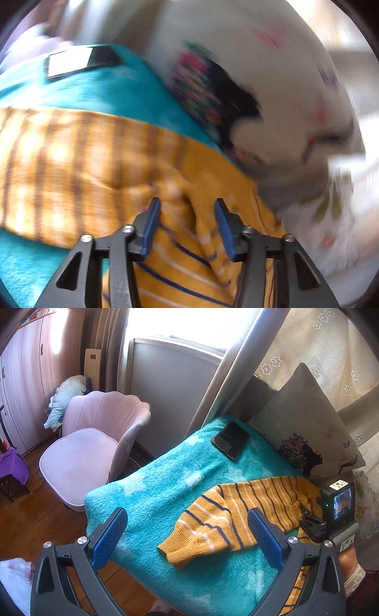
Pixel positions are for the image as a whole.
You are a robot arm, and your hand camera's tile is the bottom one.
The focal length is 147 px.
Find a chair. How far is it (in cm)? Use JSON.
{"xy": [95, 440], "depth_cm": 62.4}
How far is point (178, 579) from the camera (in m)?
0.159
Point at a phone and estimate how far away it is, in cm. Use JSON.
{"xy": [231, 443], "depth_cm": 36.3}
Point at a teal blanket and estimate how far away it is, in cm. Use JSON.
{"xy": [165, 487], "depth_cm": 23.9}
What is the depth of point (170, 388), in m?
0.663
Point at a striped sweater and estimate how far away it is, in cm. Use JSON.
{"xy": [239, 516], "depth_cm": 24.2}
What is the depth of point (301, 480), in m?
0.364
